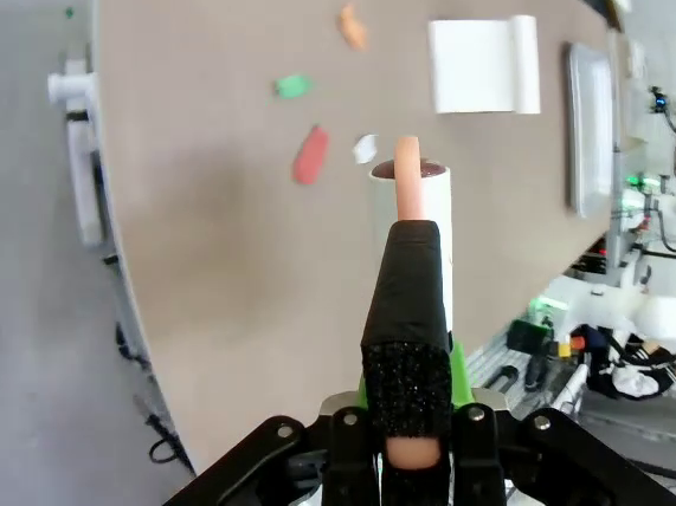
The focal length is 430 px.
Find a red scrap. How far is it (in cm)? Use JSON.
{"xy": [310, 156], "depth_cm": 34.1}
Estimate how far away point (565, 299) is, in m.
1.06
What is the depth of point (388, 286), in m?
0.11
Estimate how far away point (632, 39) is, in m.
2.96
